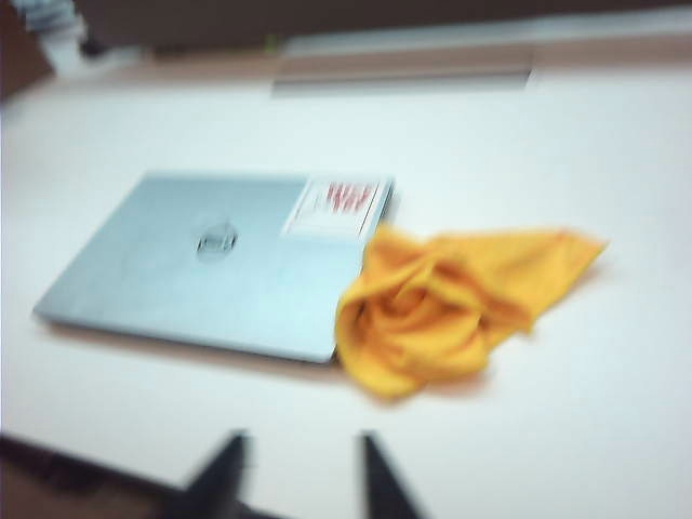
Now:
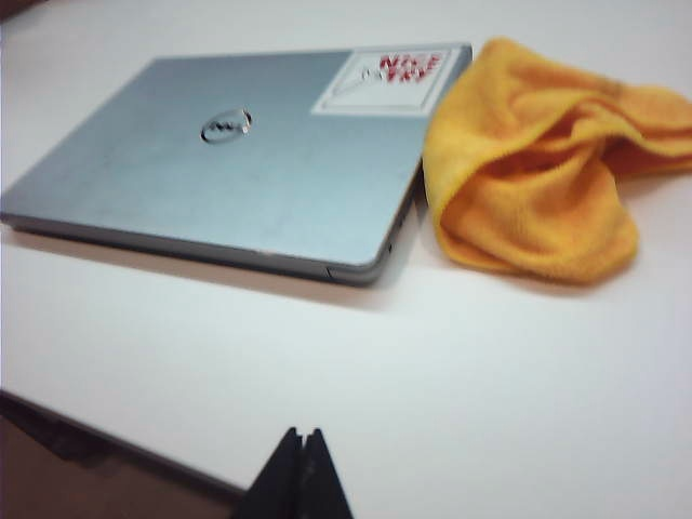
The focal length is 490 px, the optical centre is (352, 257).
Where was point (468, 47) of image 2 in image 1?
[392, 179]
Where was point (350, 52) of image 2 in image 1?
[307, 179]
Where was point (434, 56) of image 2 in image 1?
[368, 186]
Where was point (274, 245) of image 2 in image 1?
[261, 344]
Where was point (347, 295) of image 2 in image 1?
[313, 377]
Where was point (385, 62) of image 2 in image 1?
[332, 190]
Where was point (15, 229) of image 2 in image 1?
[51, 323]
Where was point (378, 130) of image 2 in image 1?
[330, 250]
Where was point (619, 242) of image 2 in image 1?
[479, 339]
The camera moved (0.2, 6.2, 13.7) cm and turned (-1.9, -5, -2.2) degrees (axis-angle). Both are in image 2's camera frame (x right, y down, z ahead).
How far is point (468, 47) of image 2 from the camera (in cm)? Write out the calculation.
Same point in image 1: (392, 179)
Lens distortion: small
With the camera's turn undone = (392, 179) rotated by (1.9, 5, 2.2) degrees = (439, 164)
Shift in y = 164 - 47 = 117 px
Pixels from centre = 164 - 257 = -93 px
Depth = (focal length * move down - pixels from centre * move ahead) / shift = (490 * 6.2 - (-93) * 13.7) / 117 = (3038 - (-1274.1)) / 117 = 4312.1 / 117 = 36.9 cm
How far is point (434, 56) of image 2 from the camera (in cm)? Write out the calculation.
Same point in image 1: (368, 186)
Lens distortion: small
With the camera's turn undone = (368, 186) rotated by (1.9, 5, 2.2) degrees = (414, 170)
Shift in y = 170 - 56 = 114 px
Pixels from centre = 170 - 257 = -87 px
Depth = (focal length * move down - pixels from centre * move ahead) / shift = (490 * 6.2 - (-87) * 13.7) / 114 = (3038 - (-1191.9)) / 114 = 4229.9 / 114 = 37.1 cm
